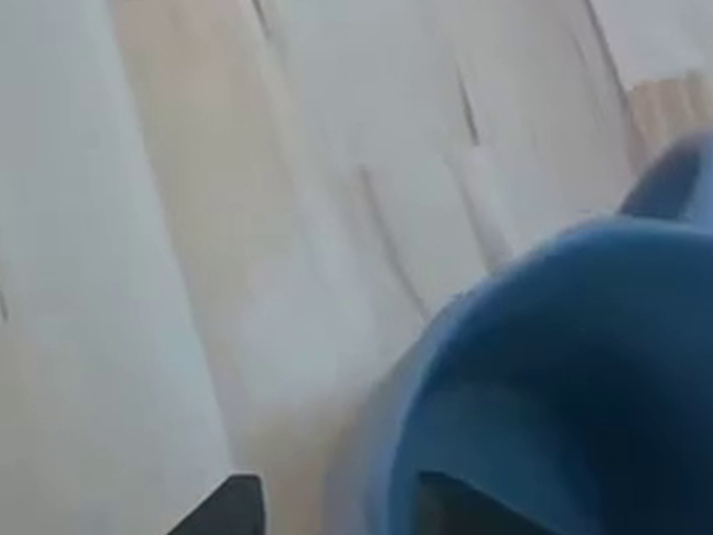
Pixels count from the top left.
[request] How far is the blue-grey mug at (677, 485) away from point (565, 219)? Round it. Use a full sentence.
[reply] The actual distance between the blue-grey mug at (677, 485) and point (565, 219) is close to 8 cm.
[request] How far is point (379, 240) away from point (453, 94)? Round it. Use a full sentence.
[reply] The actual distance between point (379, 240) and point (453, 94) is close to 5 cm.
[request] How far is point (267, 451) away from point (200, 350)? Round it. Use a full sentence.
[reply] The actual distance between point (267, 451) and point (200, 350) is close to 3 cm.
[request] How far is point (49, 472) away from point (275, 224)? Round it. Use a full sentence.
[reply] The actual distance between point (49, 472) and point (275, 224) is close to 8 cm.
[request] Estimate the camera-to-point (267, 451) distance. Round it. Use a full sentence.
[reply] Seen from the camera, point (267, 451) lies at a depth of 21 cm.
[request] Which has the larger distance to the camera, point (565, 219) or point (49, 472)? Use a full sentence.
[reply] Depth comparison of point (565, 219) and point (49, 472): the farther is point (565, 219).
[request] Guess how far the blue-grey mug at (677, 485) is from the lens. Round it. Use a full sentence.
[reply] The blue-grey mug at (677, 485) sits 18 cm from the camera.
